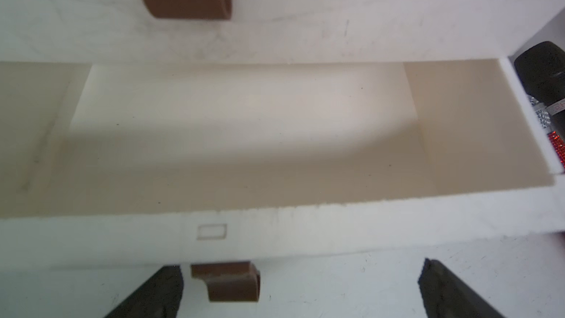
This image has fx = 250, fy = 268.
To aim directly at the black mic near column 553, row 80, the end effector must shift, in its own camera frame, up.
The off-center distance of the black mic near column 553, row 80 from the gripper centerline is 260 millimeters to the right.
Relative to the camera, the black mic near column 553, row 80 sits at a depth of 254 millimeters.
